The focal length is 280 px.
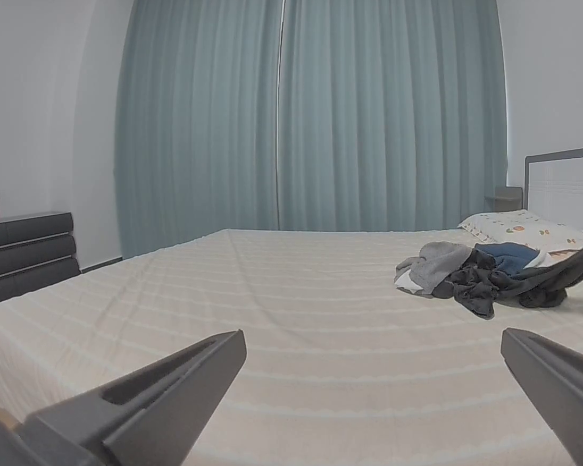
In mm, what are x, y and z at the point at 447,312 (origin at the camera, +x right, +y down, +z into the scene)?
(346, 193, 558)

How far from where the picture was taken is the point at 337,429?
12.54 inches

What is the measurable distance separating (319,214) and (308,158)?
406 millimetres

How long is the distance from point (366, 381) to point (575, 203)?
49.49 inches

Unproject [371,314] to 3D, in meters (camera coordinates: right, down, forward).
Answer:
(0.175, 0.191, 0.610)

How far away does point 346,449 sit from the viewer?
288mm

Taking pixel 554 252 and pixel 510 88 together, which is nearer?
pixel 554 252

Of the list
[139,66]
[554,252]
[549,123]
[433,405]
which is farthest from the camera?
[139,66]

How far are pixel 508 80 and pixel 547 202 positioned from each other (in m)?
1.008

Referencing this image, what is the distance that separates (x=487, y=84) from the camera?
145.1 centimetres

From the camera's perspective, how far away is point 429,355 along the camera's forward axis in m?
0.430

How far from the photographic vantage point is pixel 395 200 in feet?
5.883

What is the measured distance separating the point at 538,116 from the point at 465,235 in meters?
0.851

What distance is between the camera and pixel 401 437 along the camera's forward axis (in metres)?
0.284

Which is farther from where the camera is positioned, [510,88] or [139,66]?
[139,66]

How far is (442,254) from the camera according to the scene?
68.1 cm

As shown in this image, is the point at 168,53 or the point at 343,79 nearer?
the point at 343,79

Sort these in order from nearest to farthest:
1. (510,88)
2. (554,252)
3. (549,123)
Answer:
(554,252), (549,123), (510,88)

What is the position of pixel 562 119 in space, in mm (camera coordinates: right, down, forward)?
(1293, -542, 839)

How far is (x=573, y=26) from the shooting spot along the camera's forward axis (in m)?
0.599

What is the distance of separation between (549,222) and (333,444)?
1213 millimetres

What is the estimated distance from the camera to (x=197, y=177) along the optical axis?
7.157 feet

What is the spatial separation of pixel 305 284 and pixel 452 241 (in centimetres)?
79.7
